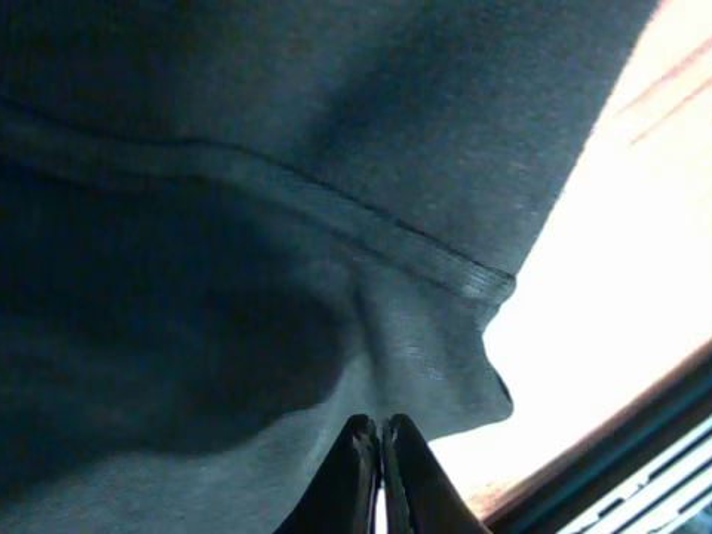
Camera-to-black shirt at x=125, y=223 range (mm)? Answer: 101
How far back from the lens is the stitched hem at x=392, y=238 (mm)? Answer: 115
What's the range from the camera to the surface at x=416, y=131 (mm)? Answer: 113
